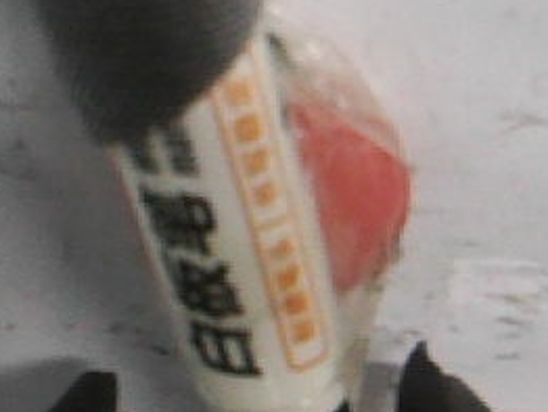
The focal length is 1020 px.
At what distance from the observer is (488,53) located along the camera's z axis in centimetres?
10.4

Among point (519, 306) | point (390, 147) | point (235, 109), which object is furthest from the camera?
point (519, 306)

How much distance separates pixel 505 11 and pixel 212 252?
3.9cm

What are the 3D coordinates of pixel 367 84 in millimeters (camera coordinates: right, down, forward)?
(10, -13, 106)

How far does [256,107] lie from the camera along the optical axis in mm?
81

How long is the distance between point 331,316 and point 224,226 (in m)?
0.017

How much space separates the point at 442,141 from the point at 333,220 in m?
0.021

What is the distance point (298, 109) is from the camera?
8.9cm

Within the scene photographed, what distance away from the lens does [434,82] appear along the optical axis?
106 millimetres

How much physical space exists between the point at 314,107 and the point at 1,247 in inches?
1.86

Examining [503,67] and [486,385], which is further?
[486,385]

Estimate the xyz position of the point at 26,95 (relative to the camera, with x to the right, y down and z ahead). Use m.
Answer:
(-0.026, -0.012, 0.108)

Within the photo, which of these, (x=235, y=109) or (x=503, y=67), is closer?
(x=235, y=109)

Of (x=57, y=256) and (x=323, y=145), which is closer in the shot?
(x=323, y=145)

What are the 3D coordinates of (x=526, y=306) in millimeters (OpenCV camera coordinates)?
(30, 12, 123)

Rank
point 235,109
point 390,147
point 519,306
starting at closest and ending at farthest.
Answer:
point 235,109 → point 390,147 → point 519,306

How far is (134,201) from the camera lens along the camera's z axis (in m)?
0.088

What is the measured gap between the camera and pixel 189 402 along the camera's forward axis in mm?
134

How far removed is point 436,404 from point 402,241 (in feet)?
0.065

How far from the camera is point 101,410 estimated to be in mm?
108

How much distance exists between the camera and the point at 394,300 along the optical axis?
123 millimetres

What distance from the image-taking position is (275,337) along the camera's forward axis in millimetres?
91

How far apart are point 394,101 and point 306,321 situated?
0.028 meters
